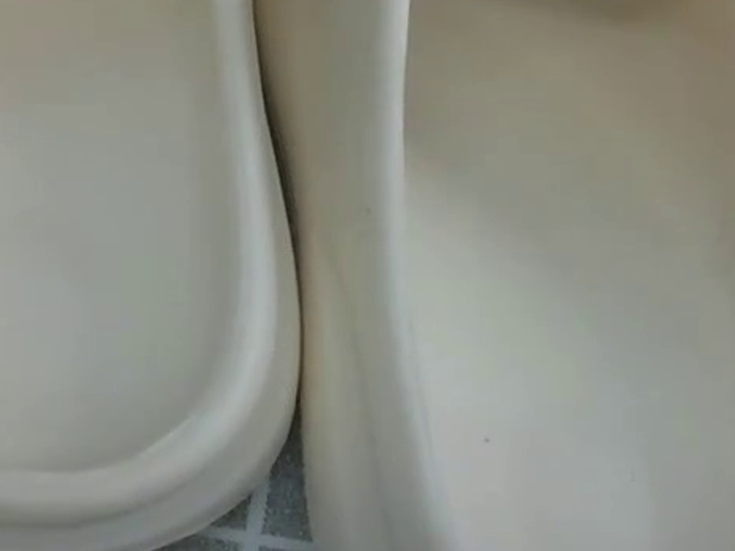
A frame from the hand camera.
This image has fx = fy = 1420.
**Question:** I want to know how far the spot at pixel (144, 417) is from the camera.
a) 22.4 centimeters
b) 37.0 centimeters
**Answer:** a) 22.4 centimeters

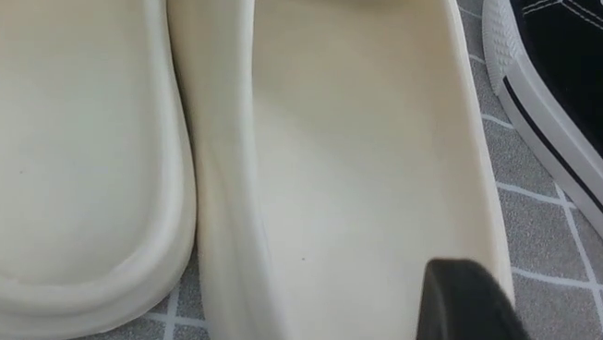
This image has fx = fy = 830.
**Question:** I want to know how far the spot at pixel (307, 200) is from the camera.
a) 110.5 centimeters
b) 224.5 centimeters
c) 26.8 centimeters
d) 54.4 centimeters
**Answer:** c) 26.8 centimeters

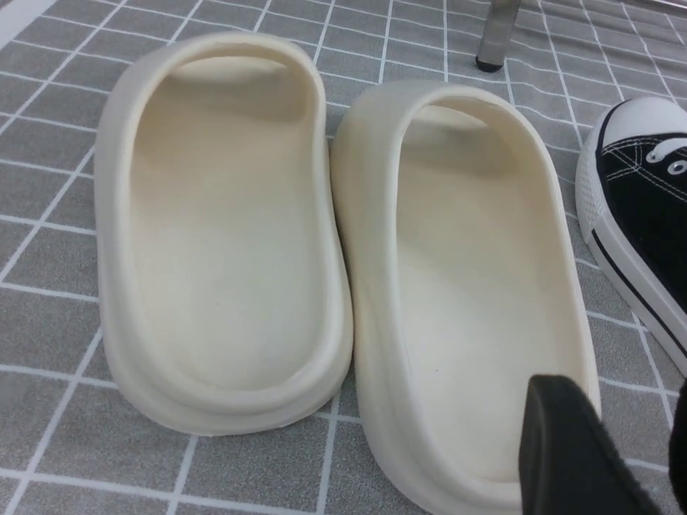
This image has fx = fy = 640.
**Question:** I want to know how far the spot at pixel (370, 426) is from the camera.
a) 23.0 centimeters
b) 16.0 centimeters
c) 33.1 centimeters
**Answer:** a) 23.0 centimeters

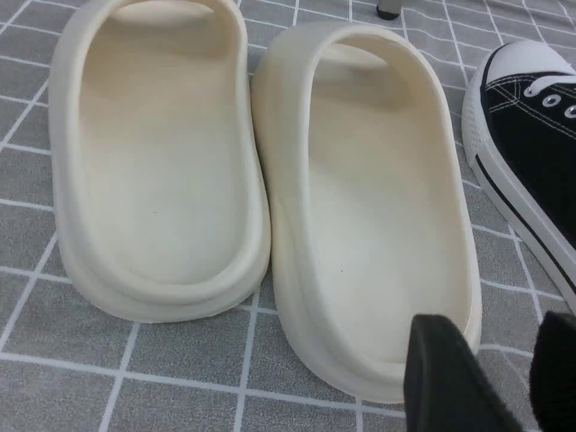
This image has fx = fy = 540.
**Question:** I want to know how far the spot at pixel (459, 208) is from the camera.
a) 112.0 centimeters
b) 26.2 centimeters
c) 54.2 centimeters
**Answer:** b) 26.2 centimeters

